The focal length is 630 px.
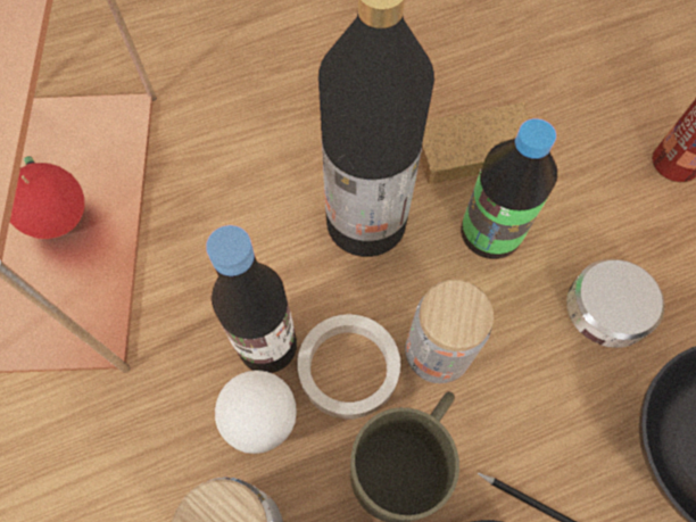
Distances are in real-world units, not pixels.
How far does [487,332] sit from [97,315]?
388 millimetres

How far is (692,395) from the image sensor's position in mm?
601

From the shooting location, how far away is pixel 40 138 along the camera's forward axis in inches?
28.35

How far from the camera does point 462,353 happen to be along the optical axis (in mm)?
520

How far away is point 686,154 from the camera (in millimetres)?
663

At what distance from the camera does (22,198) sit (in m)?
0.61

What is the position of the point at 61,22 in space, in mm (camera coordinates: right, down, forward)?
(-371, -309, 805)

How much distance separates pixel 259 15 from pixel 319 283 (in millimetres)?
383

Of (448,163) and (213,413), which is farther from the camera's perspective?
(448,163)

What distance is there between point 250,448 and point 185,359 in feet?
0.43

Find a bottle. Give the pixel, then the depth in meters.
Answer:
(250, 303), 0.468 meters

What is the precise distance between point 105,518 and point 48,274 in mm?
256

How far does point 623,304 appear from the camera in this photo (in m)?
0.61

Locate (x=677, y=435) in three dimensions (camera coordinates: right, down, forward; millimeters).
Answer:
(307, 163, 591)

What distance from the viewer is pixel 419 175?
2.332 ft

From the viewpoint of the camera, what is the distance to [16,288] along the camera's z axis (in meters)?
0.41
